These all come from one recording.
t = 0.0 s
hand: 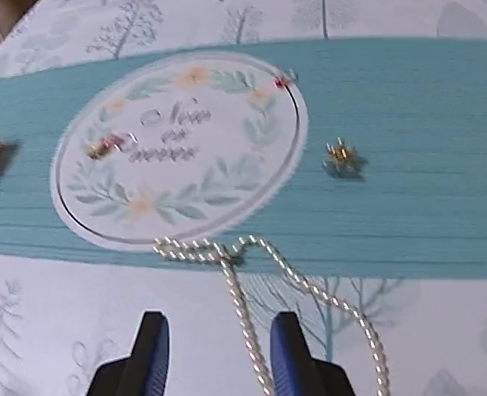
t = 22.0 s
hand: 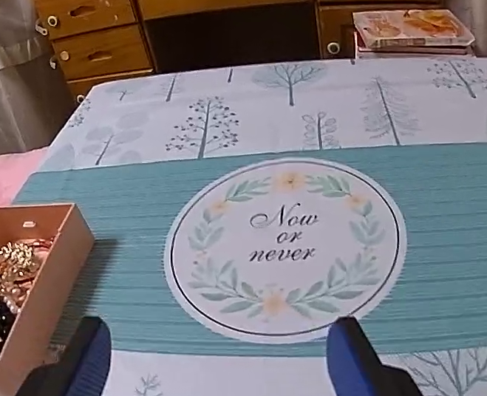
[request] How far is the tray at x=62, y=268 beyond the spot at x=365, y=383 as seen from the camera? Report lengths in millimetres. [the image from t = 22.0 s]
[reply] 276
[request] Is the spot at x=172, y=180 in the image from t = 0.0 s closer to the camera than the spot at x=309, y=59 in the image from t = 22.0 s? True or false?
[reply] true
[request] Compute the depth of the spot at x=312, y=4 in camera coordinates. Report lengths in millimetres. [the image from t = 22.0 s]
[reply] 1153
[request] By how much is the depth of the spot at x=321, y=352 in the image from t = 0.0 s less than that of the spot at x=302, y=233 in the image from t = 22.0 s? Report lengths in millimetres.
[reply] 161
